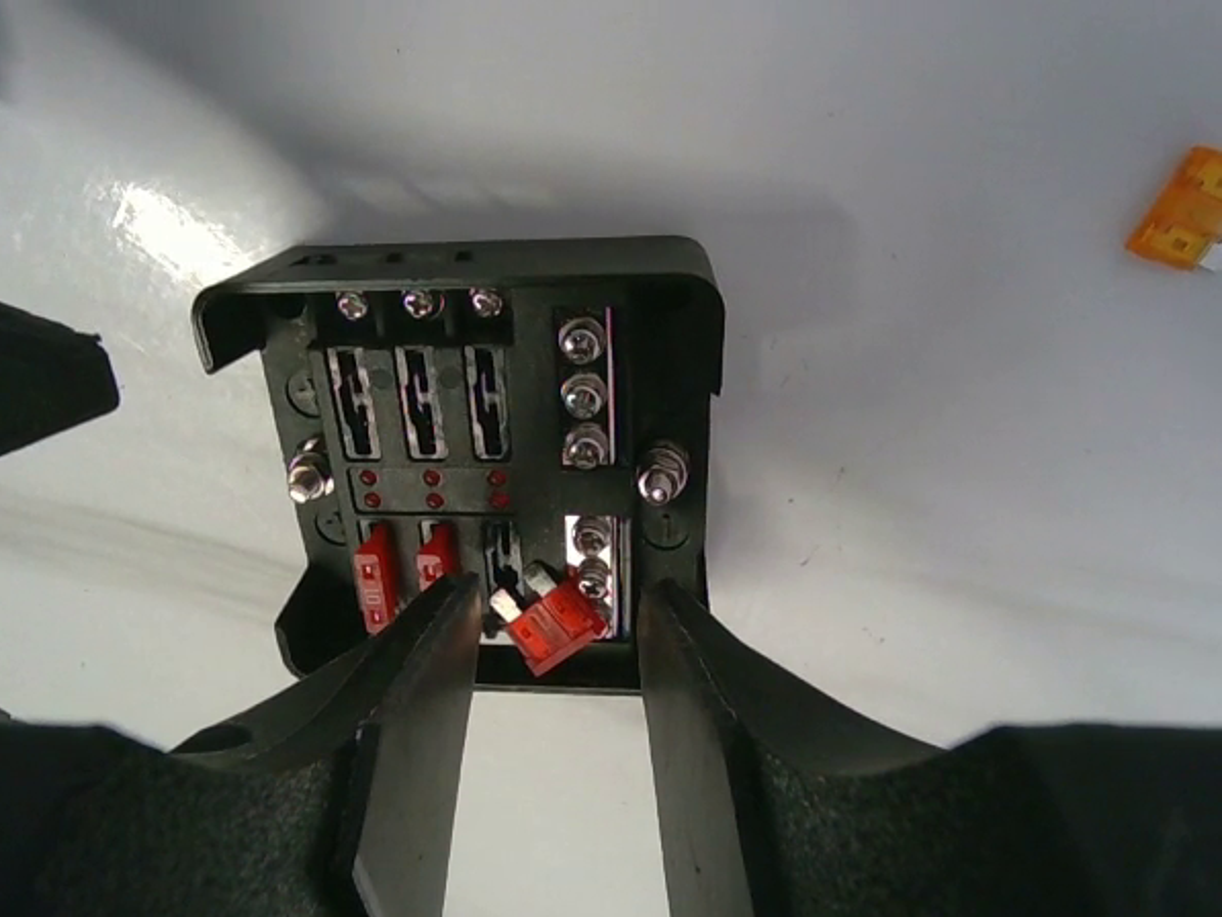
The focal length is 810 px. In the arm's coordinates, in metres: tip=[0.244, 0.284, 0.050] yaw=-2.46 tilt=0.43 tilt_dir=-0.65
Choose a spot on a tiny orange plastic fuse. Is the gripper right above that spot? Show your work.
Tiny orange plastic fuse: pixel (1177, 234)
Where the gripper would land: (553, 554)
Offset right in the picture ≈ 0.110 m
Offset up in the picture ≈ 0.060 m
Picture right, in the arm's axes = (cos(yaw), sin(yaw)) = (cos(-2.46), sin(-2.46)) = (-0.777, -0.630)
Picture up, in the arm's axes = (-sin(yaw), cos(yaw)) = (0.630, -0.777)
Move = offset right × picture right + offset up × picture up = 0.110 × (-0.777, -0.630) + 0.060 × (0.630, -0.777) = (-0.048, -0.116) m
Goal = tip + move = (0.244, 0.284) + (-0.048, -0.116) = (0.196, 0.168) m
Distance to move = √((-0.048)² + (-0.116)²) = 0.126 m
Lined up (within 0.02 m)? 0.126 ≥ 0.02, so no
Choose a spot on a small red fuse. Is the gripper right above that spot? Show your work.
Small red fuse: pixel (373, 561)
Where the gripper would land: (553, 554)
Offset right in the picture ≈ -0.035 m
Offset up in the picture ≈ -0.001 m
Picture right, in the arm's axes = (cos(yaw), sin(yaw)) = (cos(-2.46), sin(-2.46)) = (-0.777, -0.630)
Picture up, in the arm's axes = (-sin(yaw), cos(yaw)) = (0.630, -0.777)
Move = offset right × picture right + offset up × picture up = -0.035 × (-0.777, -0.630) + (-0.001) × (0.630, -0.777) = (0.027, 0.023) m
Goal = tip + move = (0.244, 0.284) + (0.027, 0.023) = (0.271, 0.307) m
Distance to move = √(0.027² + 0.023²) = 0.035 m
Lined up (within 0.02 m)? 0.035 ≥ 0.02, so no
